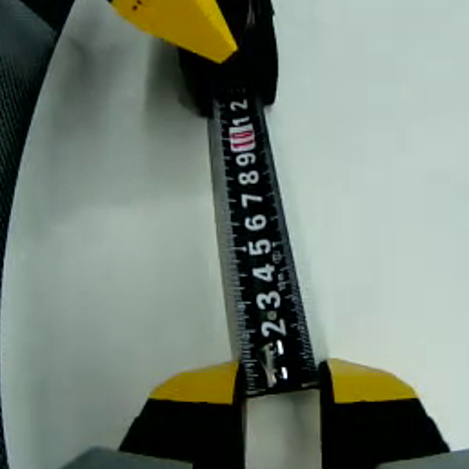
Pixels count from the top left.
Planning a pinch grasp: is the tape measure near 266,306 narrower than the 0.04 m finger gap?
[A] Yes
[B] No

A

